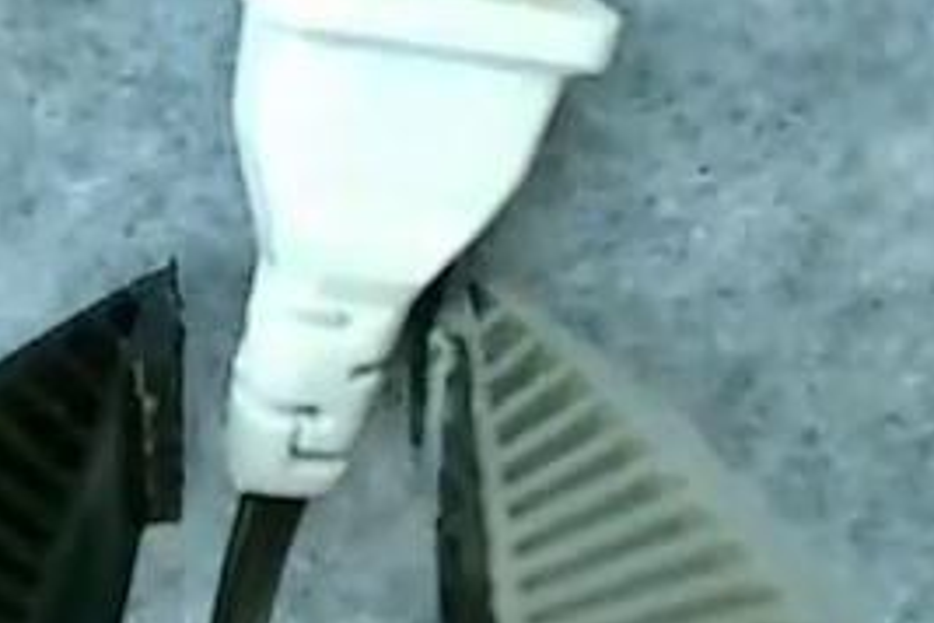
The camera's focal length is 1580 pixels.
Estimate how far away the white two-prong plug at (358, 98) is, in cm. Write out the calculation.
Physical size ≈ 2.2 cm
Endpoints: (243, 24), (513, 199)
Size in pixels = √((513 - 243)² + (199 - 24)²) = 322 px
Depth = focal length × physical size / size in pixels = 1580 × 2.2 / 322 = 10.8 cm
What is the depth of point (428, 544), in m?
0.138
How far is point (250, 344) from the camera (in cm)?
11.6
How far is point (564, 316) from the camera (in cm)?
12.3
